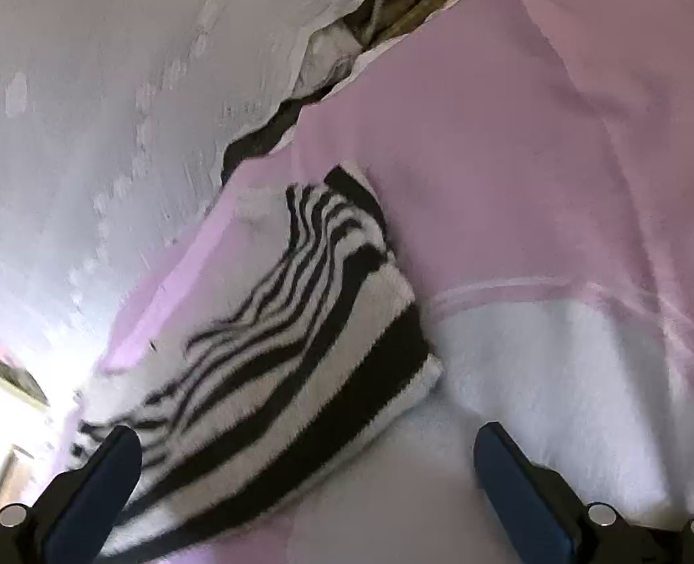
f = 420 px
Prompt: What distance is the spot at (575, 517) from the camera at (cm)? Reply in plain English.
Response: The distance between the lens and the spot at (575, 517) is 6.3 cm.

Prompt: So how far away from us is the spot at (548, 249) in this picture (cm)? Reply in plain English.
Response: From where the picture was taken, the spot at (548, 249) is about 12.4 cm away.

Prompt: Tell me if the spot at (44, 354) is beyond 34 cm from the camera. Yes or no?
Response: Yes

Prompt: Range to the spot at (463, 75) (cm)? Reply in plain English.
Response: The z-distance from the camera to the spot at (463, 75) is 22.0 cm.

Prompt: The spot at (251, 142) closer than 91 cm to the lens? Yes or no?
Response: Yes

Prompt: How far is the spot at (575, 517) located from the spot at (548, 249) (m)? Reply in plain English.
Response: The spot at (548, 249) lies at a distance from the spot at (575, 517) of about 0.085 m.

